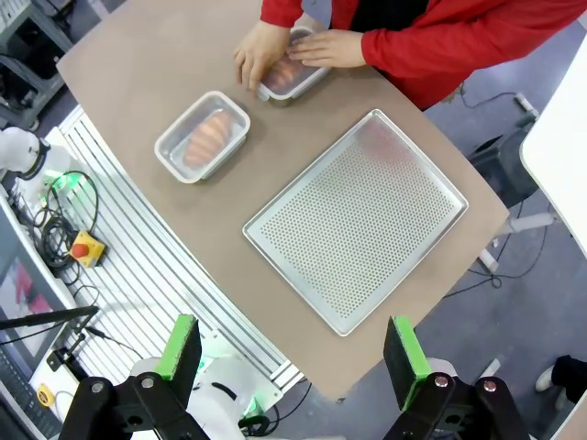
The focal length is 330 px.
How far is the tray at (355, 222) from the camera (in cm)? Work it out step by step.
Real span ≈ 30.8 cm
Opposite edges: (308, 167), (408, 273)
Apparent span = √((408 - 308)² + (273 - 167)²) = 146 px
Distance = focal length × real span / apparent span = 330 × 30.8 / 146 = 69.6 cm
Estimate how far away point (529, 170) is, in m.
0.710
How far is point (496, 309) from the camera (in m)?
1.519
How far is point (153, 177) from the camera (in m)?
0.695
